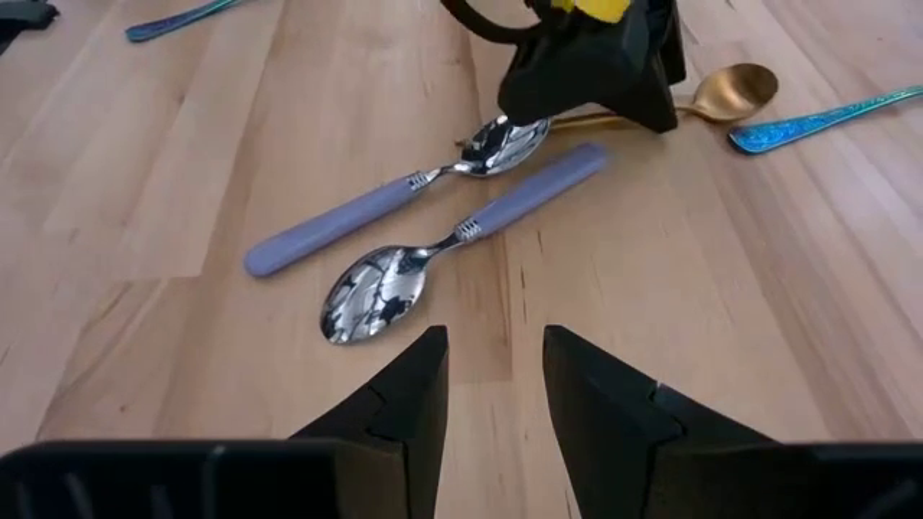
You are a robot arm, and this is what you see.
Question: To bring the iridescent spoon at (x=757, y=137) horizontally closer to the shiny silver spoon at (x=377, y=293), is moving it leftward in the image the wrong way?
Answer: no

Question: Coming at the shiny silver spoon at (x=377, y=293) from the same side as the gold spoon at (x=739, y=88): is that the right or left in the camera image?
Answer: right

